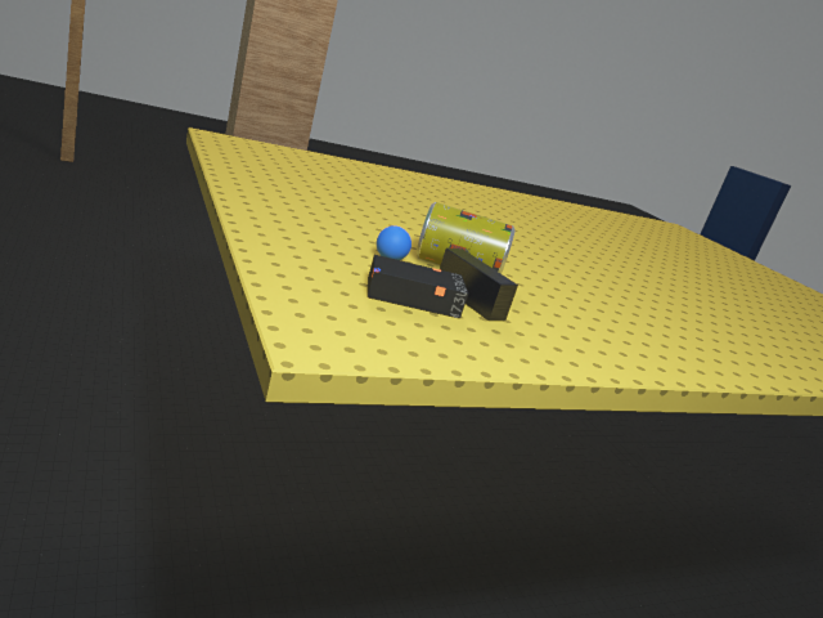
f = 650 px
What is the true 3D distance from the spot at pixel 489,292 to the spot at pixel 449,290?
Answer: around 52 mm
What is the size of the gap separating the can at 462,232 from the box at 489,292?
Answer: around 25 mm
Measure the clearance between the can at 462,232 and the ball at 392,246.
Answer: around 12 mm
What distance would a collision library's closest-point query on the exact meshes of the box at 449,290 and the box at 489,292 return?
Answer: around 7 mm
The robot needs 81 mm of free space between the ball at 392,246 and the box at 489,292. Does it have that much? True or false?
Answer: false
